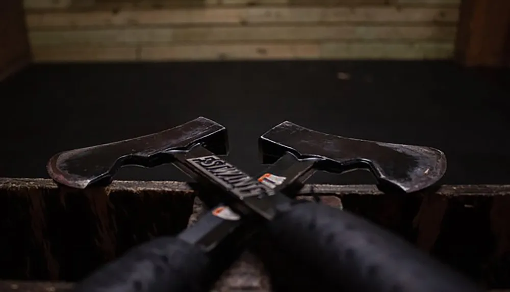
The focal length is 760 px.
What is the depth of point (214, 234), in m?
0.550
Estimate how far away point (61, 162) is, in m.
0.636
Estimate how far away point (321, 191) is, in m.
0.609
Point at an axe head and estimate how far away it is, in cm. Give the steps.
Location: (356, 156)
Edge pixels: (260, 138), (443, 171)
Size in pixels = sqrt((443 - 260)**2 + (171 - 138)**2) = 186 px
True size ~ 15.5 cm
Depth = focal length * true size / size in pixels = 760 * 15.5 / 186 = 63.3 cm
